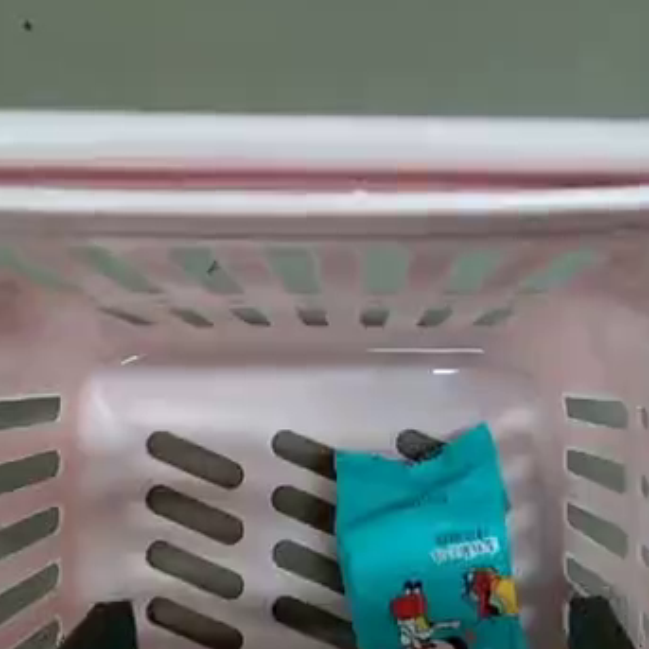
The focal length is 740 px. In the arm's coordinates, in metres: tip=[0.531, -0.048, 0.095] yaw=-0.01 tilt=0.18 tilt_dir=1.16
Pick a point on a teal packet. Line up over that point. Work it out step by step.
Teal packet: at (424, 551)
Going straight down, the gripper lands at: (357, 541)
Gap right in the image ≈ 0.020 m
Gap up in the image ≈ -0.003 m
Image right, in the arm's axes = (cos(yaw), sin(yaw)) = (cos(-0.01), sin(-0.01)) = (1.000, -0.010)
Image up, in the arm's axes = (-sin(yaw), cos(yaw)) = (0.010, 1.000)
Move = gap right × image right + gap up × image up = 0.020 × (1.000, -0.010) + (-0.003) × (0.010, 1.000) = (0.020, -0.003) m
Target = tip + move = (0.531, -0.048) + (0.020, -0.003) = (0.551, -0.051) m
Length of the move = √(0.020² + (-0.003)²) = 0.02022 m
Already lined up (within 0.02 m)? 0.02022 ≥ 0.02, so no
